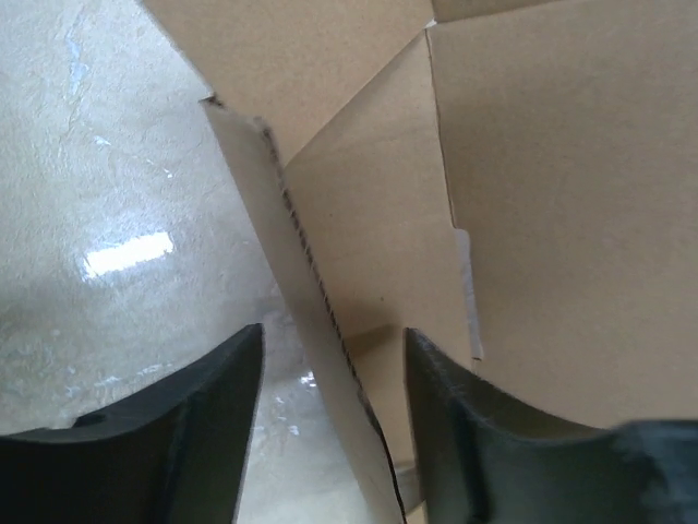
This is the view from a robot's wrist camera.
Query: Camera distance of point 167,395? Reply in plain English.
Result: The distance from the camera to point 167,395 is 8.6 cm.
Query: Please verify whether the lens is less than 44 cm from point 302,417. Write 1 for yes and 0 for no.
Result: 1
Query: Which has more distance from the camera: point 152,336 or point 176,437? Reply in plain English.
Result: Of point 176,437 and point 152,336, the more distant from the viewpoint is point 152,336.
